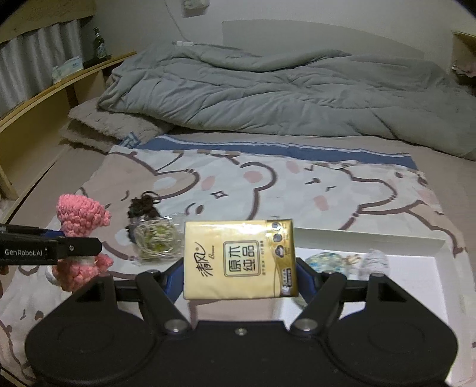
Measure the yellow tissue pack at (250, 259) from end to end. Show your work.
Physical span ≈ 6.2 cm
Endpoints: (184, 261), (294, 258)
Span in pixels = √((294 − 184)² + (261 − 258)²) = 110 px
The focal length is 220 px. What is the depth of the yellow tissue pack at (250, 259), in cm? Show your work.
Depth = focal length × physical span / span in pixels = 220 × 6.2 / 110 = 12.4 cm
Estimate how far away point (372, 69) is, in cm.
73.0
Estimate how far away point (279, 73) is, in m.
0.837
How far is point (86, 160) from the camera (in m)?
0.672
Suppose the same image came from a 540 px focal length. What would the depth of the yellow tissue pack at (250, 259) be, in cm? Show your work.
Depth = focal length × physical span / span in pixels = 540 × 6.2 / 110 = 30.4 cm
